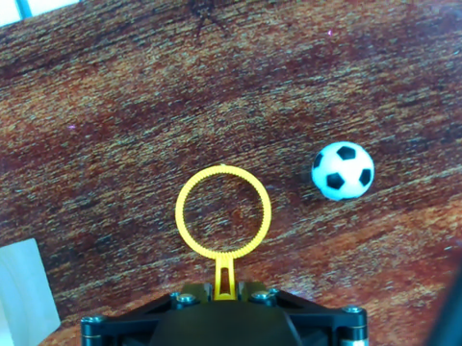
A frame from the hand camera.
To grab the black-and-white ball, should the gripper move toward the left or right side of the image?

right

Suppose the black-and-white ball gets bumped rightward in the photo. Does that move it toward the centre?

no

